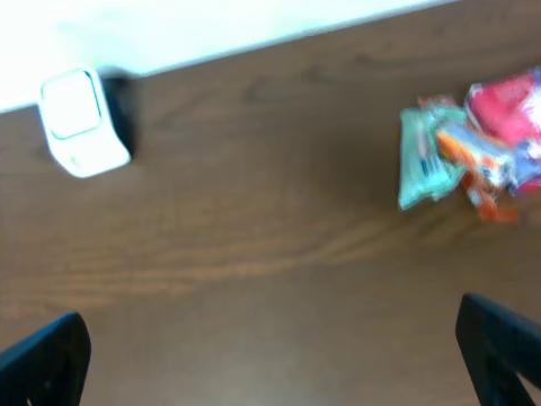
Distance from the claw tips to the pale green packet is estimated at 36.1 cm.
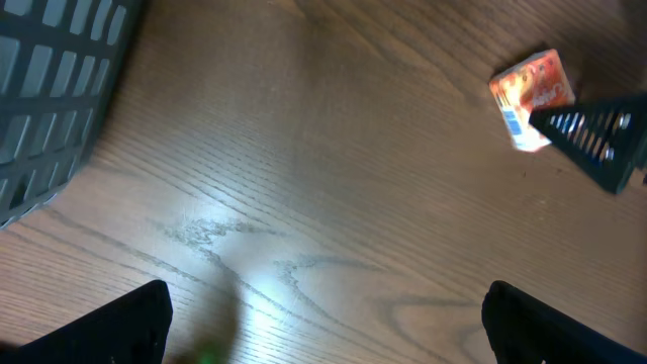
Distance from the claw tips to the orange box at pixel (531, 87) is estimated at 27.8 cm.
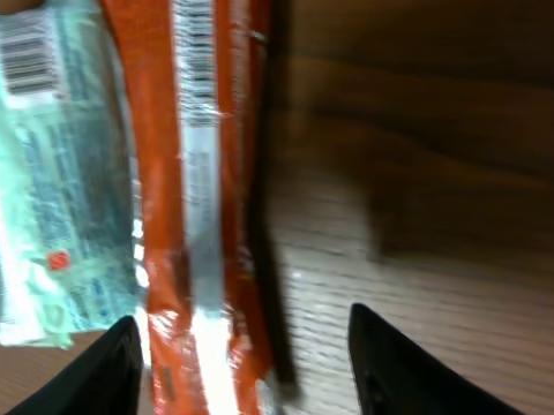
Distance from the claw tips to the pale green packet at pixel (7, 90) is estimated at 8.9 cm.
